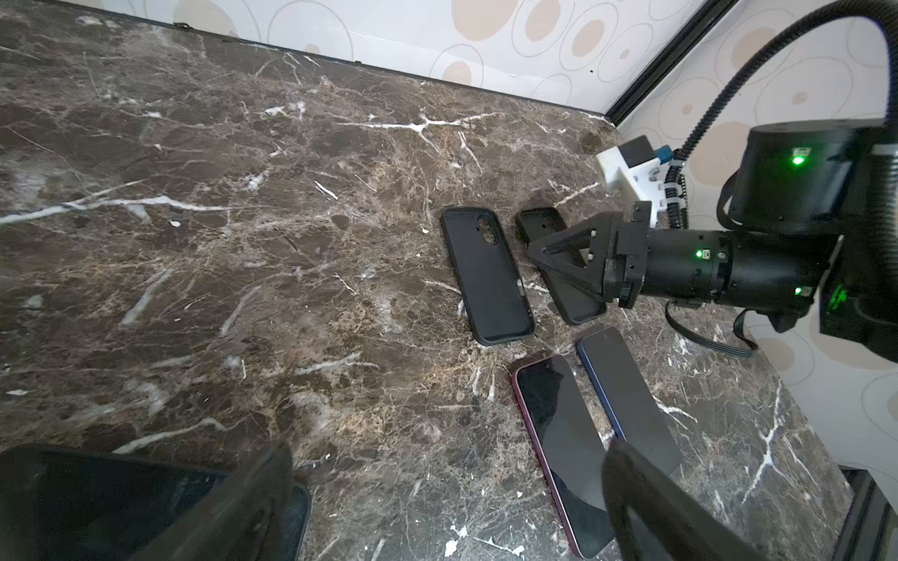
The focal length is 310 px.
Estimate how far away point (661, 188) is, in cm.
29.5
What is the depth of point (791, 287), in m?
0.222
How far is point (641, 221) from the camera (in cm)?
25.0
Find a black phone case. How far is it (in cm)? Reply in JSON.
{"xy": [500, 318], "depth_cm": 32.3}
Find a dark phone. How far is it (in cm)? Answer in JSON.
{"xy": [566, 439], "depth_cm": 28.7}
